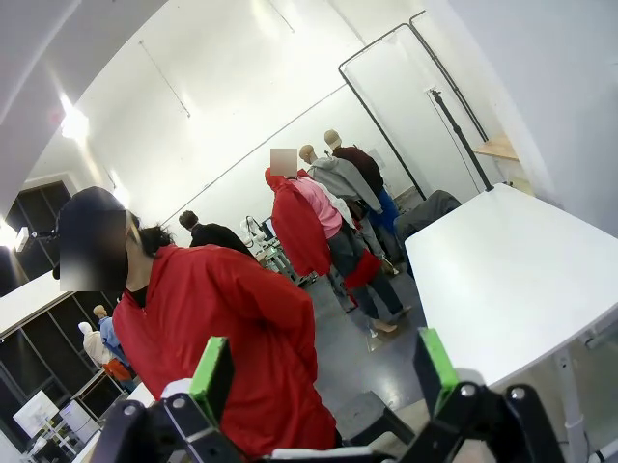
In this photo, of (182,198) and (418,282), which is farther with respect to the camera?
(182,198)

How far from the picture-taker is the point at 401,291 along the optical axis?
3.133 metres

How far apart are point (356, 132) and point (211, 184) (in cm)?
237.1

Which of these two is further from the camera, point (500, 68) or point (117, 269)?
point (500, 68)

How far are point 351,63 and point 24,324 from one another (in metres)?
6.505

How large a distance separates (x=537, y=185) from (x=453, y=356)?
0.995 meters

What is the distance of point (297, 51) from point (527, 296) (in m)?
4.888

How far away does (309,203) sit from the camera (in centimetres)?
249.2

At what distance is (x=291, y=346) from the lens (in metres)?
0.848

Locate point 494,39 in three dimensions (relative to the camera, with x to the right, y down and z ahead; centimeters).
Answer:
(70.8, -76.5, 103.1)

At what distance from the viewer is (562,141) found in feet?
3.529

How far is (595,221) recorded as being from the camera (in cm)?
112.9

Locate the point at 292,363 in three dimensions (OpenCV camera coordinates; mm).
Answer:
(-42, 306, 824)

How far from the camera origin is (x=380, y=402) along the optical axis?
1.398m

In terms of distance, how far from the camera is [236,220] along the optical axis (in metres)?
5.402

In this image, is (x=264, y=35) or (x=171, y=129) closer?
(x=264, y=35)

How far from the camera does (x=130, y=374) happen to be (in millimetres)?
4298

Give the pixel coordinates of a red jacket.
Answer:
(227, 333)
